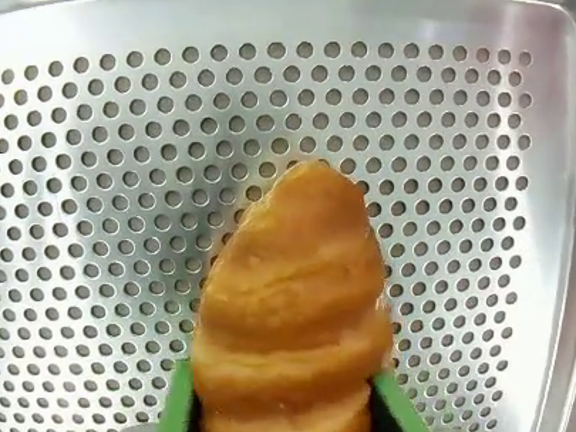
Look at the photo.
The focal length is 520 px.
Q1. Depth reading at the croissant @ (x=293, y=307)?
A1. ~11.6 cm

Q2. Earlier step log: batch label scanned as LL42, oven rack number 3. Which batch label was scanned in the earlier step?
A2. The batch label scanned was LL42.

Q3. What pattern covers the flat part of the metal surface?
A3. Rows of small round holes

Q4. Give me the depth of the spot at pixel (x=283, y=16).
A4. ~14.2 cm

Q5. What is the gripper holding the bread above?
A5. It is holding it above a perforated metal tray.

Q6. I want to know how far the croissant @ (x=293, y=307) is from the tray @ (x=44, y=178).
A6. ~8.8 cm

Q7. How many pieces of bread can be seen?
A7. Just one

